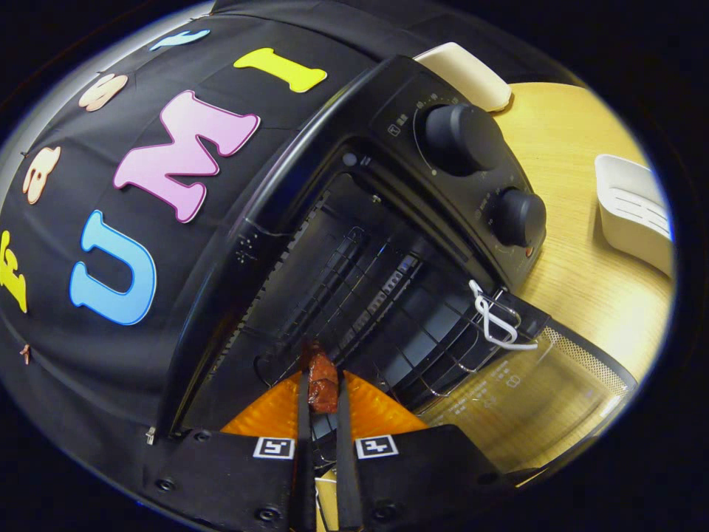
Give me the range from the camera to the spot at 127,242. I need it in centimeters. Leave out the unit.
42.3
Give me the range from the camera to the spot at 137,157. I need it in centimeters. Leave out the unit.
37.5
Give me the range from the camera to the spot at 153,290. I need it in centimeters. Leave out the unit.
47.8
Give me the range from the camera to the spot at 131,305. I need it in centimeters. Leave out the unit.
45.0
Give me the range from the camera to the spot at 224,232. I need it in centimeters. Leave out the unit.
53.6
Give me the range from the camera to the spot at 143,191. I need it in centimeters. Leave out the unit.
41.7
